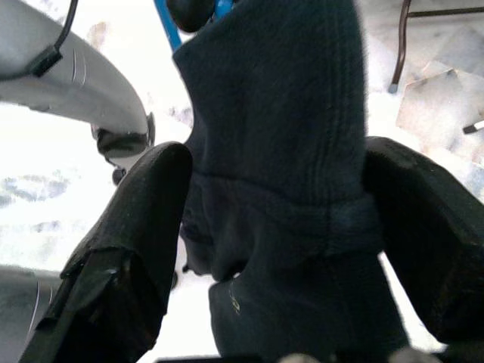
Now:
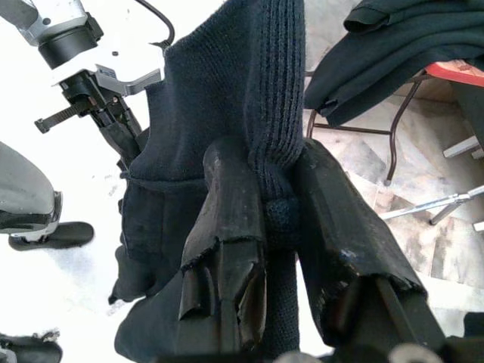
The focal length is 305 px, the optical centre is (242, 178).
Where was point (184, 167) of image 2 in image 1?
moved
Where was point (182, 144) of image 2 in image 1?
moved
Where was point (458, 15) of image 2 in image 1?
out of view
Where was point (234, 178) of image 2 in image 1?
moved
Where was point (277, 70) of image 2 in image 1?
moved
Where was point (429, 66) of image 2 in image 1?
out of view
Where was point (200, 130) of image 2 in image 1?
moved
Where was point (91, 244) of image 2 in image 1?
hidden
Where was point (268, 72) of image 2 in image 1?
moved
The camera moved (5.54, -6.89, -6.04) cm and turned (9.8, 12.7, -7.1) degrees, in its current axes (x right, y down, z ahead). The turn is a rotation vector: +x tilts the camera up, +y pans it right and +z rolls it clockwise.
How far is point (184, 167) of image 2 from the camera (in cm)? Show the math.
In image 1: it moved, so can't triangulate
Depth by eye ≈ 13.6 cm
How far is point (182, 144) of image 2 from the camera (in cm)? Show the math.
In image 1: it moved, so can't triangulate
Depth by eye ≈ 12.8 cm
